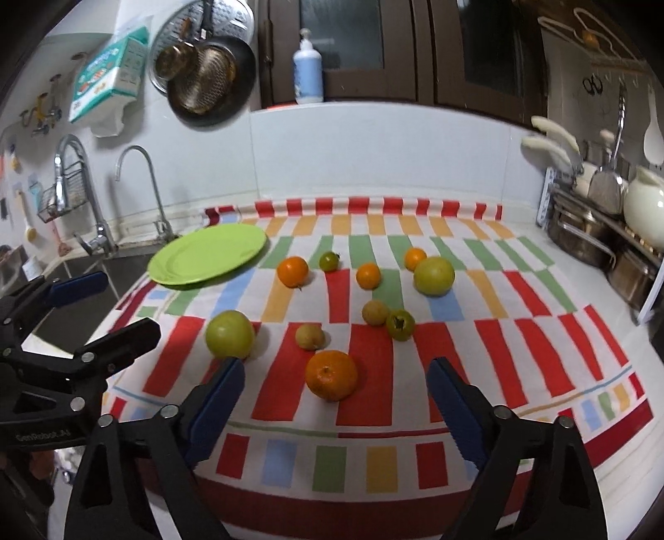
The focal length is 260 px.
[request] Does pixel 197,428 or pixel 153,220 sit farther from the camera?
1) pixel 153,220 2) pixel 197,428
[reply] 1
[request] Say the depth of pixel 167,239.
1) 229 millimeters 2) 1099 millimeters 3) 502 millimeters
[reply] 3
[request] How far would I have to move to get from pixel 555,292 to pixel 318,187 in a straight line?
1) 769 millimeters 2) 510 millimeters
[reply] 2
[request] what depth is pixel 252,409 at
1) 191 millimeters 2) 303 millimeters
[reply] 1
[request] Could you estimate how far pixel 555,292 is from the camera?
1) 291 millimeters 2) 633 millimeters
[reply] 1
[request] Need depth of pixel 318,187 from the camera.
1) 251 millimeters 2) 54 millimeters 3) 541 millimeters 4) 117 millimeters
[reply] 3
